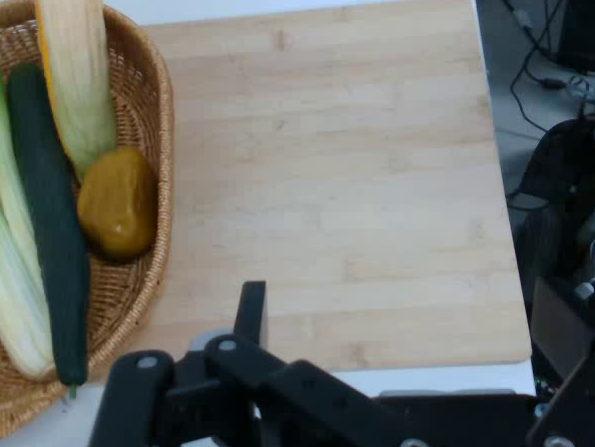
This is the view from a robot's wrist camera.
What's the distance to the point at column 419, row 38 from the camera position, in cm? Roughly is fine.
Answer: 58 cm
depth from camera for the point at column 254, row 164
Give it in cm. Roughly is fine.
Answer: 55 cm
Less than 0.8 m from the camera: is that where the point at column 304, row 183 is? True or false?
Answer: True
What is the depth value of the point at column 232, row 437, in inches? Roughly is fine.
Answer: 5 in
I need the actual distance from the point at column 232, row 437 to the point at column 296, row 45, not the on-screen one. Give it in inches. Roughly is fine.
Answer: 20 in
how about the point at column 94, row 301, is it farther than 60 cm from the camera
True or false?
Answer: False
